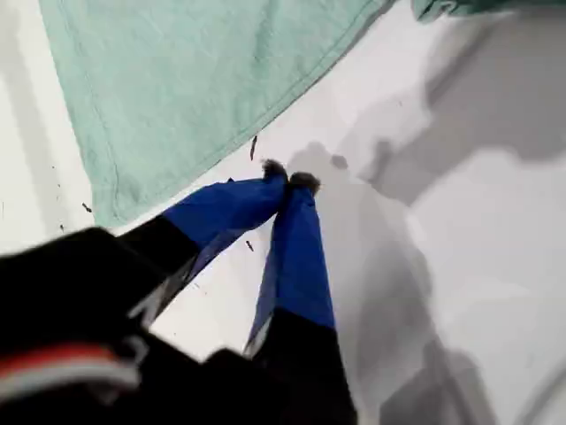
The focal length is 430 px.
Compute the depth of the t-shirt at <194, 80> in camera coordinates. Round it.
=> Its depth is about 21 cm.
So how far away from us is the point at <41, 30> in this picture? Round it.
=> Its depth is about 27 cm.
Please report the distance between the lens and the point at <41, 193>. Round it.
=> The camera is 30 cm from the point at <41, 193>.
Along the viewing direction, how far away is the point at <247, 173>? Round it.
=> Roughly 20 cm from the viewpoint.
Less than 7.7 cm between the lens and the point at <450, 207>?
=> nope
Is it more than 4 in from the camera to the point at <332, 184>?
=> yep
